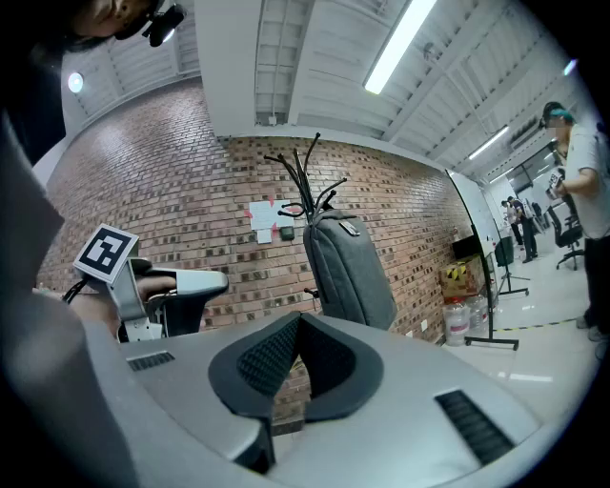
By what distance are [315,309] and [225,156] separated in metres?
1.379

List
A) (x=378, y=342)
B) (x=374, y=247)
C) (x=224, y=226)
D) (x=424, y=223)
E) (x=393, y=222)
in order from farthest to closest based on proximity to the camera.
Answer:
(x=424, y=223) → (x=393, y=222) → (x=224, y=226) → (x=374, y=247) → (x=378, y=342)

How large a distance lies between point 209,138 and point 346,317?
1.714m

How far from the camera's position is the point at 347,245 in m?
0.371

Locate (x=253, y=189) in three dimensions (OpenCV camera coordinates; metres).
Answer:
(-0.375, -0.390, 0.999)

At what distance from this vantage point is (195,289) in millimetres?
138

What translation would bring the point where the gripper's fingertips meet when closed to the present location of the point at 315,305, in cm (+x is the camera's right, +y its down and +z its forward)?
(8.4, 35.0, 75.9)

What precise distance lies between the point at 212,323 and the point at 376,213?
58.89 inches

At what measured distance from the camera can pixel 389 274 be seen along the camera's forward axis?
1.059 meters

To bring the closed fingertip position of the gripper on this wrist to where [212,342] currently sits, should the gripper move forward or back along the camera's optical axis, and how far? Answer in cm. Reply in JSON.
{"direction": "back", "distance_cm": 4.7}

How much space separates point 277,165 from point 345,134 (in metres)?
1.086

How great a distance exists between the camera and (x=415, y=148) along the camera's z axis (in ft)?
6.738

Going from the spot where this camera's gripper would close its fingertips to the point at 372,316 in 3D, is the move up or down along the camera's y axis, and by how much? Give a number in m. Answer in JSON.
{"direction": "down", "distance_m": 0.129}

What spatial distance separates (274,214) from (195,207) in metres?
0.566

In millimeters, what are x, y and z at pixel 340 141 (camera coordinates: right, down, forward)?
(426, -1158, 1439)

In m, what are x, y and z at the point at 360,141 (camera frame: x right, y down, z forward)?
(0.728, -1.283, 1.553)

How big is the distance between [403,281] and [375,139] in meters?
1.903

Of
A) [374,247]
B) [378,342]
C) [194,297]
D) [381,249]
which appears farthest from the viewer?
[381,249]

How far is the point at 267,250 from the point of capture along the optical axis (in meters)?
0.897

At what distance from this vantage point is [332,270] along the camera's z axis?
34.5cm

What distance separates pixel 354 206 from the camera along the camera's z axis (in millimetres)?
1172

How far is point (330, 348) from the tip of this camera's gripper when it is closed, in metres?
0.041

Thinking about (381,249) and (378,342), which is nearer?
(378,342)

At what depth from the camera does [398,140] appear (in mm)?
1882

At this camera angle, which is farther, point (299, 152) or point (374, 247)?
point (299, 152)

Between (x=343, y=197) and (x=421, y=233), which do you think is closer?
(x=343, y=197)

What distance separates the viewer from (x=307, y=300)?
0.863 meters
